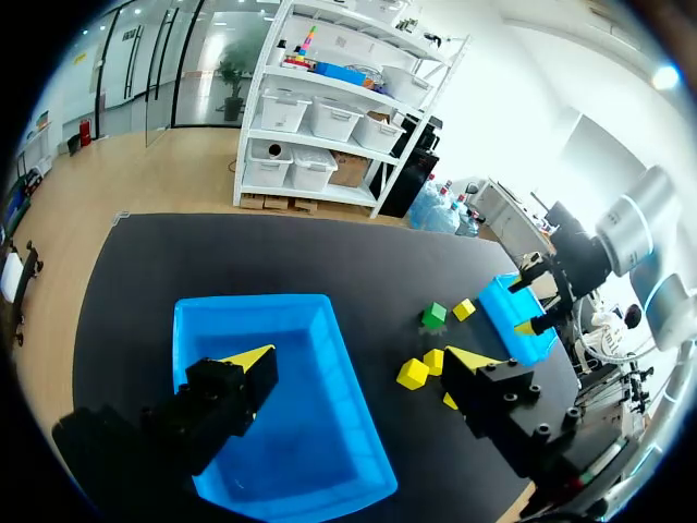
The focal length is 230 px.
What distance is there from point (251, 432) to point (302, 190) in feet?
5.03

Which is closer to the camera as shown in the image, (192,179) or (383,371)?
(383,371)

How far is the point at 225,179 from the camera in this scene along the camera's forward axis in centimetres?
153.4

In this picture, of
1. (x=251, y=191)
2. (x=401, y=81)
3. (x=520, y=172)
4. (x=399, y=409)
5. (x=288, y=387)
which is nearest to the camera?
(x=288, y=387)

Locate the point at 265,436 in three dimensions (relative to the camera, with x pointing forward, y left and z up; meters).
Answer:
(0.181, 0.101, -0.183)

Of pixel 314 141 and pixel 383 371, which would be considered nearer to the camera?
pixel 383 371

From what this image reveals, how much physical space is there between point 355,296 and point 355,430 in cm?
20.6

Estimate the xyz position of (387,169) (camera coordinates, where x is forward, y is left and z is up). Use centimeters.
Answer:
(170.8, -22.4, 77.2)

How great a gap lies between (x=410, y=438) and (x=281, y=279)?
29.0cm

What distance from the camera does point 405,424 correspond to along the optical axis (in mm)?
248

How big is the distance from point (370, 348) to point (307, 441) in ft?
0.52

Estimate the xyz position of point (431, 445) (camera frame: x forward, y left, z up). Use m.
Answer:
(0.234, -0.100, -0.247)

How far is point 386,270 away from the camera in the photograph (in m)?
0.43

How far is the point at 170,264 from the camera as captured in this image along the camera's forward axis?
10.07 inches

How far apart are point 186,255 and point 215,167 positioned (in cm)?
184.0

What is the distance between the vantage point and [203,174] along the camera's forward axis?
1462 millimetres

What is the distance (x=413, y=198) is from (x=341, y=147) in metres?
0.86

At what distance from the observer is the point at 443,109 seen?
1.90m

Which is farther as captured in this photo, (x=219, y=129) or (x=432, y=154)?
(x=219, y=129)

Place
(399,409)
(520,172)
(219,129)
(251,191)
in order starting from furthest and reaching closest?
(520,172) → (219,129) → (251,191) → (399,409)

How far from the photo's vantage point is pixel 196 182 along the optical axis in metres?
1.38

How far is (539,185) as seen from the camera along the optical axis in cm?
263.6

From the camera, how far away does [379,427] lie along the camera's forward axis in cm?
23.5
